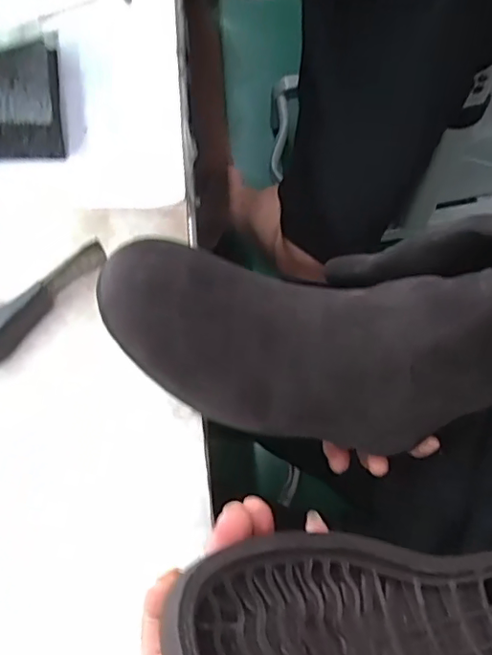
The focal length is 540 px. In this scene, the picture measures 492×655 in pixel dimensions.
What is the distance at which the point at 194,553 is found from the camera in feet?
0.94

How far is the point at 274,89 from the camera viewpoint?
50.74 inches

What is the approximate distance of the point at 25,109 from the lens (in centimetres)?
35.6

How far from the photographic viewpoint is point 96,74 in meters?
0.41

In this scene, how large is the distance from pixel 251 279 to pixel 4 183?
0.594ft

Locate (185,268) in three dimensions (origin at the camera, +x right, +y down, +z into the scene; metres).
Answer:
(-0.031, -0.024, 0.284)

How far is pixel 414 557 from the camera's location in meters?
0.27

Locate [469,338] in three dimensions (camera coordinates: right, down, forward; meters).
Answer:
(0.115, 0.011, 0.290)

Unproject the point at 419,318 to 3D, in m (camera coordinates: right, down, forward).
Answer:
(0.088, 0.001, 0.288)

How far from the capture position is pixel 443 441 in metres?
0.39

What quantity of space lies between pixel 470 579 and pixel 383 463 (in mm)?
109

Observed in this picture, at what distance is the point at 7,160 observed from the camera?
0.38 metres

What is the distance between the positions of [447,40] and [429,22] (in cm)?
4.0

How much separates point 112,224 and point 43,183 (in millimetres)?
57

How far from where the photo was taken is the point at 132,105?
41.2cm

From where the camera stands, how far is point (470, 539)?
0.36 m

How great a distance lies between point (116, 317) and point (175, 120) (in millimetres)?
190

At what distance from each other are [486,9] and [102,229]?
2.123 feet
